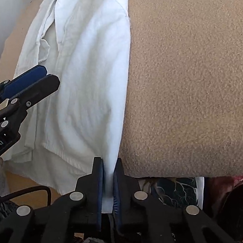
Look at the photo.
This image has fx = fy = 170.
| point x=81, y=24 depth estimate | 17.7 cm |
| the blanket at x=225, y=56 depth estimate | 9.9 cm |
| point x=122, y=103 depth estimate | 12.7 cm |
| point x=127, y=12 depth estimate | 14.9 cm |
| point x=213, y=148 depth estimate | 9.3 cm |
